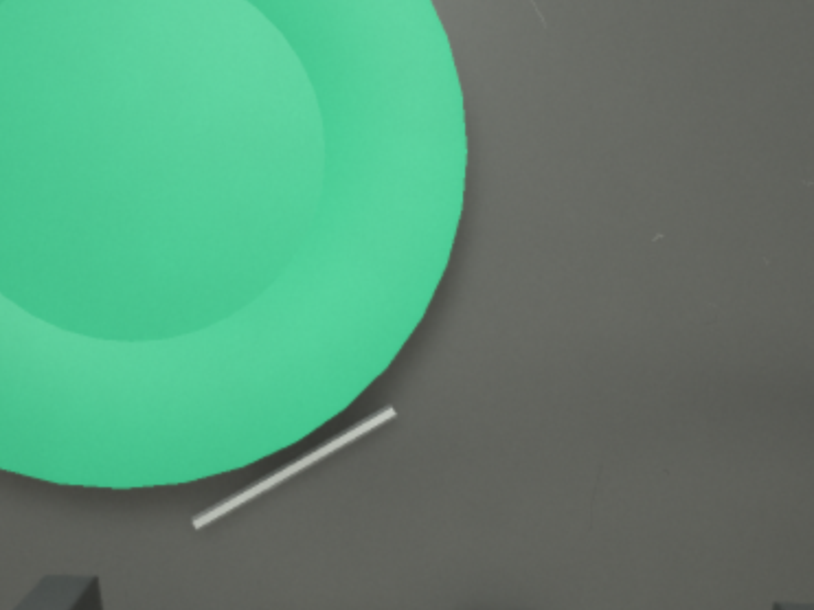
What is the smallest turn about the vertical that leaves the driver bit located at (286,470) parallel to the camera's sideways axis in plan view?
about 30°
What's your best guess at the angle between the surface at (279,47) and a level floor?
about 2°
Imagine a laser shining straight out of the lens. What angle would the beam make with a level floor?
about 84°
